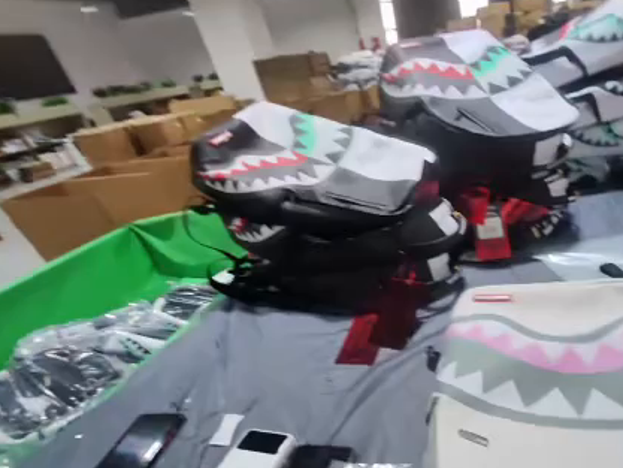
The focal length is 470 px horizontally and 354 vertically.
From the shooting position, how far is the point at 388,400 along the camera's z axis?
0.64 m

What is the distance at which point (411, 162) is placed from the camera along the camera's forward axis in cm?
97.7

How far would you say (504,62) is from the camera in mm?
1055

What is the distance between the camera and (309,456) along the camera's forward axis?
0.55 metres

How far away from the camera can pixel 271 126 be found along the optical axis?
3.335ft

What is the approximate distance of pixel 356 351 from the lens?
29.77 inches

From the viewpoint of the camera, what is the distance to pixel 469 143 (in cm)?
99.2

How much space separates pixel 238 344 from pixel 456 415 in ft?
1.61

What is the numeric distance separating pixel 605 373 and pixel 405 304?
0.37m

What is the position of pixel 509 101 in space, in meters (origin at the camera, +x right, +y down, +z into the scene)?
(0.422, -0.370, 0.976)

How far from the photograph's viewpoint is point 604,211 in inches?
43.89

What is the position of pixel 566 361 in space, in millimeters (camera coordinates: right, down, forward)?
(288, 191, 479)

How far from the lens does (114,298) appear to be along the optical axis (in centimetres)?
272.6

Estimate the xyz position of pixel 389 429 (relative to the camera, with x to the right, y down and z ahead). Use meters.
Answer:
(0.105, 0.346, 0.586)

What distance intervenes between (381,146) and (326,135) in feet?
0.38

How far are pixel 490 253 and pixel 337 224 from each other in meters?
0.35
